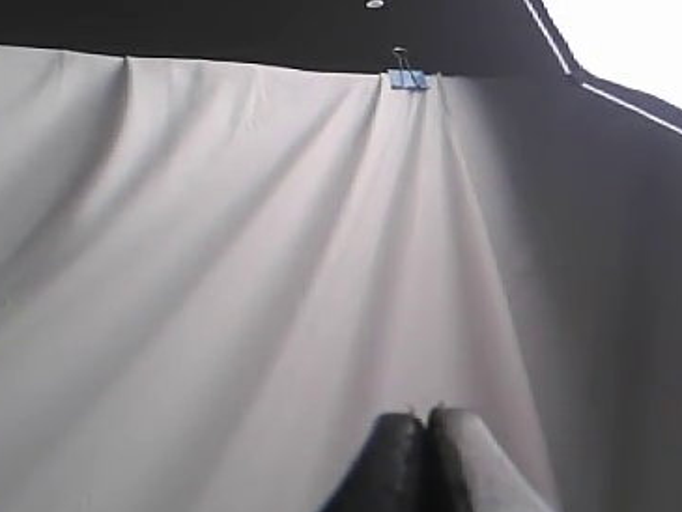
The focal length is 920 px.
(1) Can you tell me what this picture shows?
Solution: A pale, creased cloth hangs like a backdrop with a blue binder clip at its top edge, against dark surroundings, with blurry gripper tips at the bottom and a bright area in the upper right corner.
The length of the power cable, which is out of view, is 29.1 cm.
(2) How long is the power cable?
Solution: 29.1 cm
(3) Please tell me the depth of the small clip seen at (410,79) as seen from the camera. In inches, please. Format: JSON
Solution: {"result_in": 43.0}
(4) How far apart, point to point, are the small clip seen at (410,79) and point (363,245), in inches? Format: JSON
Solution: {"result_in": 8.6}
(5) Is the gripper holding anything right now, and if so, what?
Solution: The gripper doesn't appear to be holding anything.
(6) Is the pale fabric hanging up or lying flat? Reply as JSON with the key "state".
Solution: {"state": "hanging up"}
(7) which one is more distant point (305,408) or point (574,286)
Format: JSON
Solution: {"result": "point (574,286)"}
